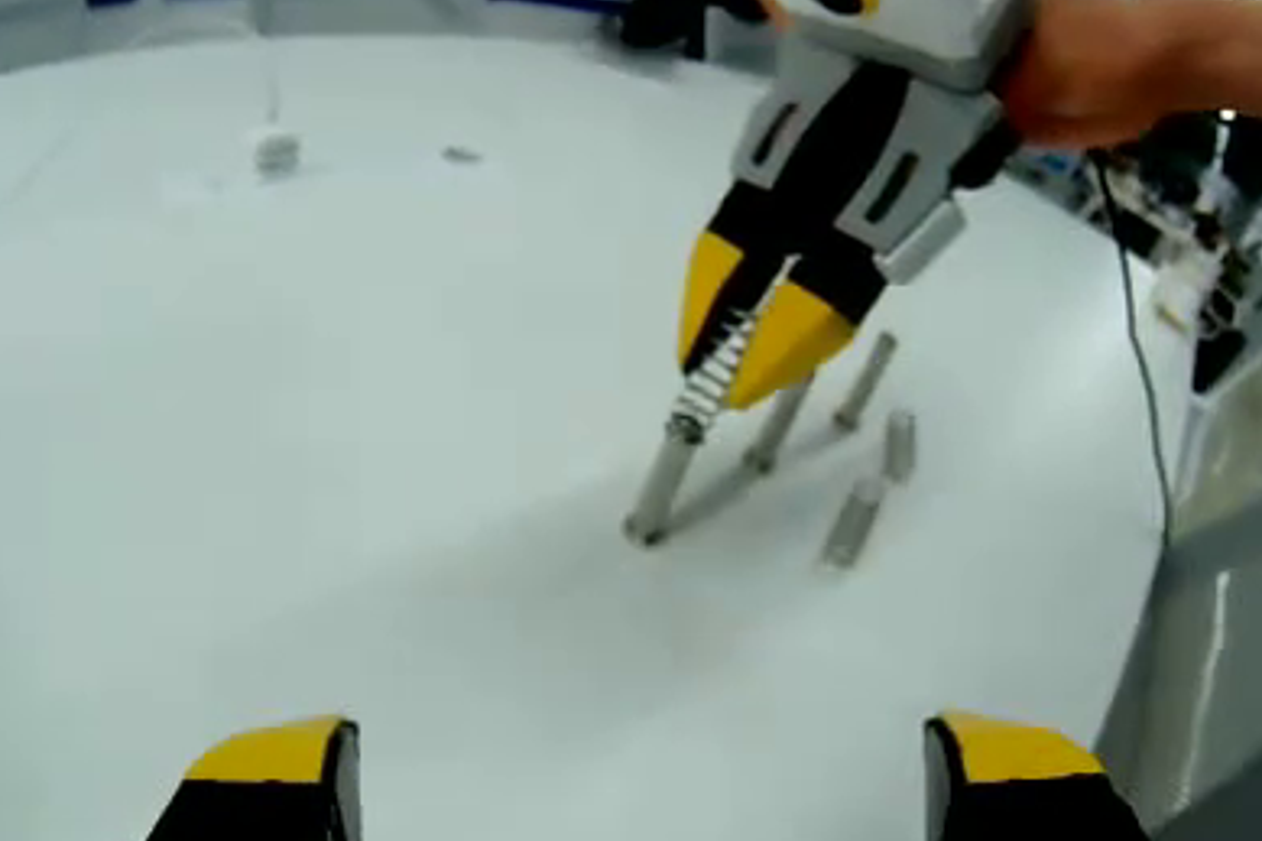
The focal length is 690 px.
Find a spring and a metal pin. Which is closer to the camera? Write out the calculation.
Spring: pixel (708, 381), depth: about 22.9 cm
Metal pin: pixel (884, 349), depth: about 34.1 cm
Compare the depths: 22.9 < 34.1
Closer to the camera: spring
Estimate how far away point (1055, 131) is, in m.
0.203
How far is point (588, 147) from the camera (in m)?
0.657
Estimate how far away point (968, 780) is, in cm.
7.8
